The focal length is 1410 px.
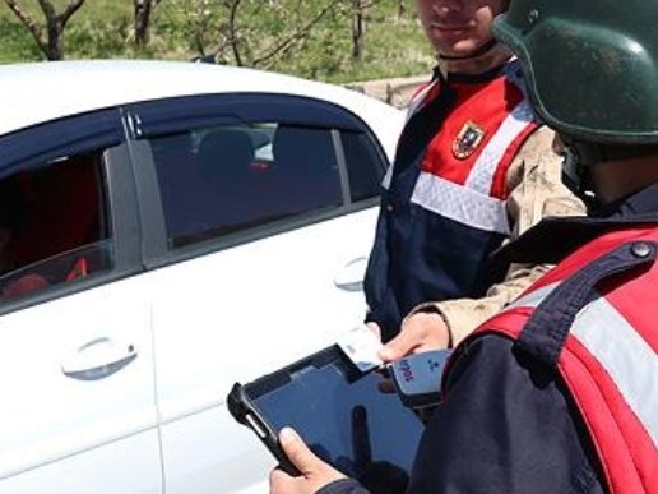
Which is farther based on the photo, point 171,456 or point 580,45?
point 171,456

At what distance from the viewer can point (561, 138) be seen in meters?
1.55

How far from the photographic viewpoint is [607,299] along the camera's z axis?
1.33 meters

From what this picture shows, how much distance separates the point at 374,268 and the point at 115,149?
3.90 feet

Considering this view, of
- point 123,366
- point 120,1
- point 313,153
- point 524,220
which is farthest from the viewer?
point 120,1

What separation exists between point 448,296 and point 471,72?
46cm

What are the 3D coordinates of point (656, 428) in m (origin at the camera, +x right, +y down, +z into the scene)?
(0.29, 0.16, 1.27)

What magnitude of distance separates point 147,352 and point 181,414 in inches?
8.0

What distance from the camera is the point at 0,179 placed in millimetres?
3629

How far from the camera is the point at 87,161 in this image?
3.81m

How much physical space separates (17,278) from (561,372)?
2.55 metres

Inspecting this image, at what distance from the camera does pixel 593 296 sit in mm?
1330

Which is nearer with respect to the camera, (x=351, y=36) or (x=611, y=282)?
(x=611, y=282)

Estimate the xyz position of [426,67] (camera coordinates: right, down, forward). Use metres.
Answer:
(1.19, -2.20, 17.39)

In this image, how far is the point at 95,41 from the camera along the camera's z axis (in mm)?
18154

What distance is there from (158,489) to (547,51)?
252 cm

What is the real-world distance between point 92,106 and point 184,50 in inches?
534

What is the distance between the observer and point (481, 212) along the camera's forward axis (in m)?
2.66

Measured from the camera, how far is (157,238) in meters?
3.85

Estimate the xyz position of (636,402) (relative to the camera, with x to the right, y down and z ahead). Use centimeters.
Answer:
(28, 14, 127)

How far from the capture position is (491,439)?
129cm

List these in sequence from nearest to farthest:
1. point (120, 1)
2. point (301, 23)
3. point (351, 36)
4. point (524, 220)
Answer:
1. point (524, 220)
2. point (301, 23)
3. point (351, 36)
4. point (120, 1)

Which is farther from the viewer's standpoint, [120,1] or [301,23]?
[120,1]
